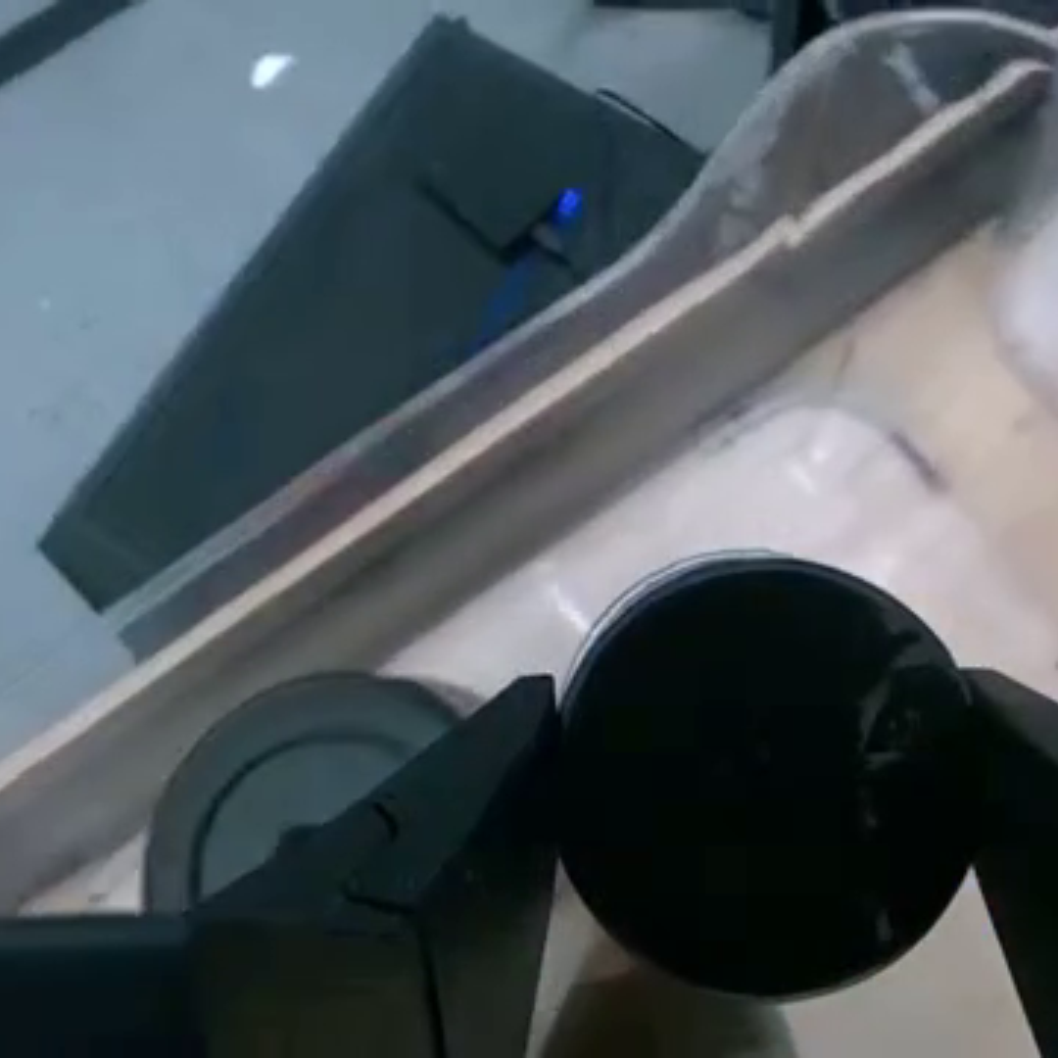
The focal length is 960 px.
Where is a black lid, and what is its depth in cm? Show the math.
Position in the image: (762, 771)
Endpoints: (765, 553), (765, 994)
Span in pixels = 994 − 553 = 441 px
Physical span ≈ 4.3 cm
Distance from the camera = focal length × physical span ÷ span in pixels = 960 × 4.3 ÷ 441 = 9.4 cm
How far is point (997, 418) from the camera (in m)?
0.224
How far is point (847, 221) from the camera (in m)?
0.208
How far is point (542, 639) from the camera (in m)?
0.215
